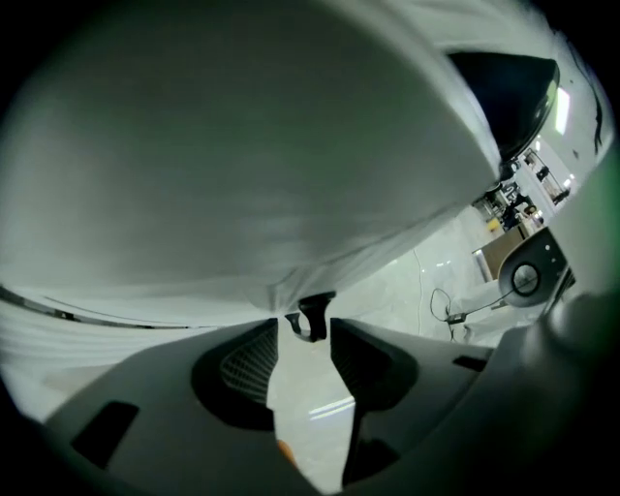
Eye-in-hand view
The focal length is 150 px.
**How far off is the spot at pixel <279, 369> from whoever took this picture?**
around 0.487 m

